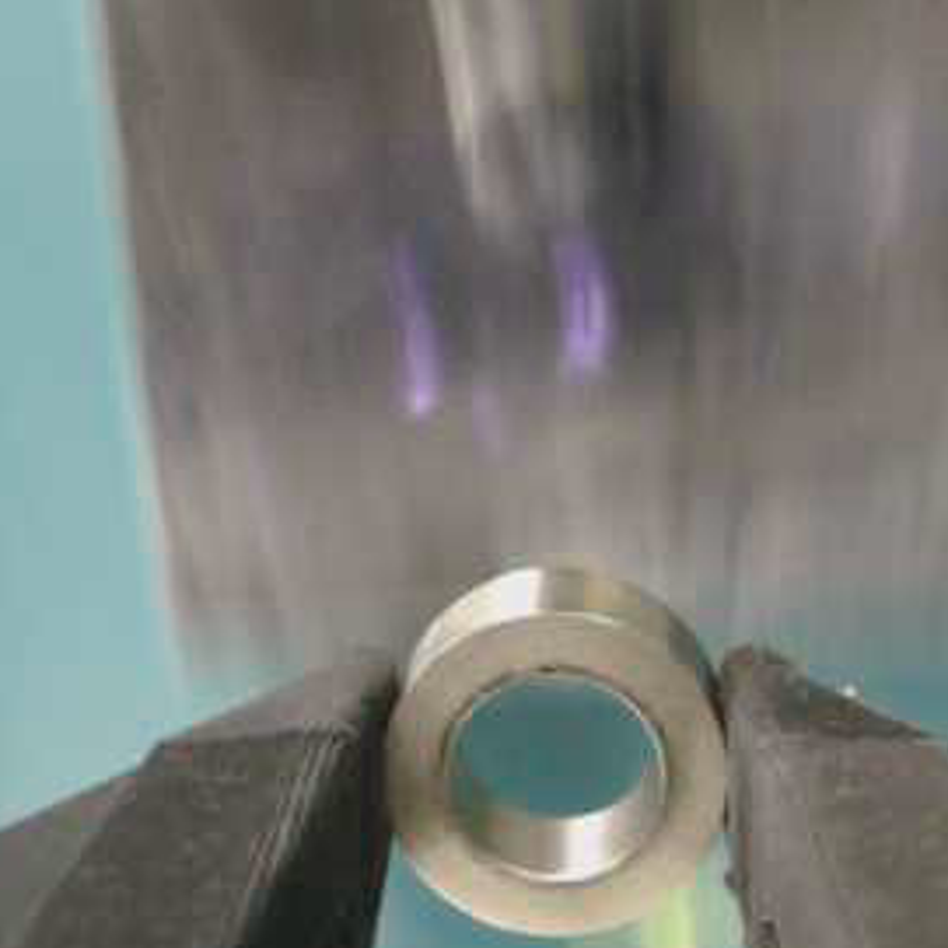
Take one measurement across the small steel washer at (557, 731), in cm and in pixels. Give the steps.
True span ≈ 2.6 cm
Endpoints: (557, 568), (557, 935)
Span in the image = 935 - 568 = 367 px
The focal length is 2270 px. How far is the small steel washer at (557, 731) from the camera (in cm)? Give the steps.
Distance from the camera = focal length · true span / span in the image = 2270 · 2.6 / 367 = 16.1 cm
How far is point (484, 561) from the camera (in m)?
0.224
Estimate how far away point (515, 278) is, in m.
0.218
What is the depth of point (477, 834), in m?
0.162
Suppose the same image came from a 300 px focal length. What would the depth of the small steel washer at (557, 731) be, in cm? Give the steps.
Distance from the camera = focal length · true span / span in the image = 300 · 2.6 / 367 = 2.1 cm
